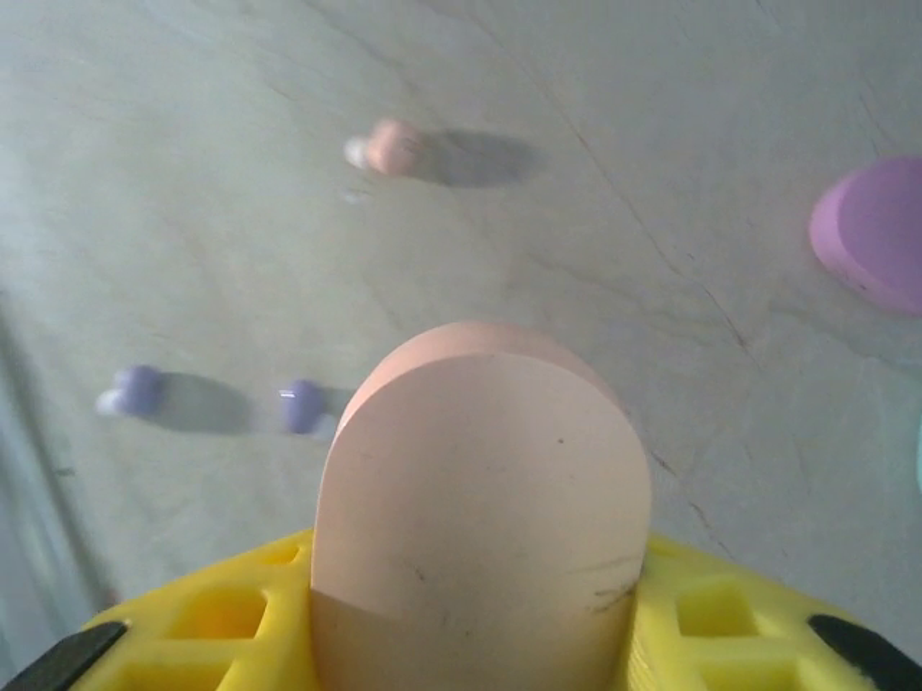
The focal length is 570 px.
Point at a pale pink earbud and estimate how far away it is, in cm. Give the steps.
Position in the image: (392, 150)
Opposite edges: (377, 171), (390, 119)
Span in pixels = √((390 − 377)² + (171 − 119)²) = 54 px
Actual span ≈ 1.9 cm
Depth = focal length × actual span / span in pixels = 570 × 1.9 / 54 = 20.1 cm
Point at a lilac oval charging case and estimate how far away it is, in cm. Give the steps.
Position in the image: (866, 223)
Opposite edges: (865, 169), (865, 295)
Span in pixels = 295 − 169 = 126 px
Actual span ≈ 4.2 cm
Depth = focal length × actual span / span in pixels = 570 × 4.2 / 126 = 19.0 cm
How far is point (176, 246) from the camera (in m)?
0.237
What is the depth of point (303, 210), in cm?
23.0
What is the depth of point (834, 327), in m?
0.207
